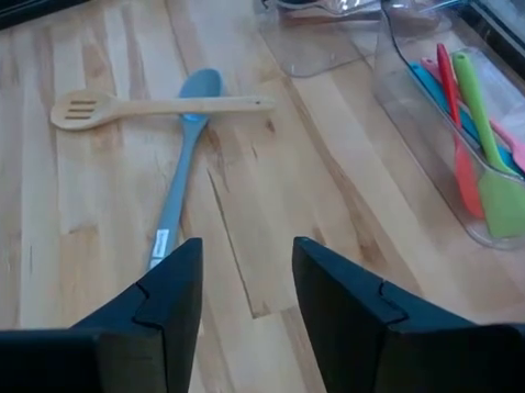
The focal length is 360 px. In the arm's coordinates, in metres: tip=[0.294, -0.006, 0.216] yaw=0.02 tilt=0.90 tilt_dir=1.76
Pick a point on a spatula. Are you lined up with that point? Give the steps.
Spatula: pixel (510, 204)
Where the gripper would land if lowered straight down: (289, 346)
Offset right in the image: about 0.205 m
Offset up in the image: about 0.111 m
Image right, in the arm's axes = (cos(yaw), sin(yaw)) = (cos(0.02), sin(0.02)) = (1.000, 0.020)
Image up, in the arm's axes = (-sin(yaw), cos(yaw)) = (-0.020, 1.000)
Move = offset right * image right + offset up * image up = 0.205 * (1.000, 0.020) + 0.111 * (-0.020, 1.000) = (0.203, 0.115) m
Target = tip + move = (0.294, -0.006) + (0.203, 0.115) = (0.497, 0.109) m
Length of the move = sqrt(0.203^2 + 0.115^2) = 0.233 m
Lined up (within 0.02 m)? 0.233 >= 0.02, so no
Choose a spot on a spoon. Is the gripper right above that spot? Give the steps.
Spoon: pixel (204, 82)
Where the gripper would land if lowered straight down: (289, 346)
Offset right in the image: about -0.073 m
Offset up in the image: about 0.297 m
Image right, in the arm's axes = (cos(yaw), sin(yaw)) = (cos(0.02), sin(0.02)) = (1.000, 0.020)
Image up, in the arm's axes = (-sin(yaw), cos(yaw)) = (-0.020, 1.000)
Move = offset right * image right + offset up * image up = -0.073 * (1.000, 0.020) + 0.297 * (-0.020, 1.000) = (-0.079, 0.296) m
Target = tip + move = (0.294, -0.006) + (-0.079, 0.296) = (0.215, 0.290) m
Length of the move = sqrt((-0.079)^2 + 0.296^2) = 0.306 m
Lined up (within 0.02 m)? 0.306 >= 0.02, so no
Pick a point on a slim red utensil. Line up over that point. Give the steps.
Slim red utensil: pixel (466, 175)
Where the gripper would land if lowered straight down: (289, 346)
Offset right in the image: about 0.177 m
Offset up in the image: about 0.142 m
Image right, in the arm's axes = (cos(yaw), sin(yaw)) = (cos(0.02), sin(0.02)) = (1.000, 0.020)
Image up, in the arm's axes = (-sin(yaw), cos(yaw)) = (-0.020, 1.000)
Move = offset right * image right + offset up * image up = 0.177 * (1.000, 0.020) + 0.142 * (-0.020, 1.000) = (0.174, 0.146) m
Target = tip + move = (0.294, -0.006) + (0.174, 0.146) = (0.468, 0.140) m
Length of the move = sqrt(0.174^2 + 0.146^2) = 0.227 m
Lined up already (within 0.02 m)? 0.227 >= 0.02, so no
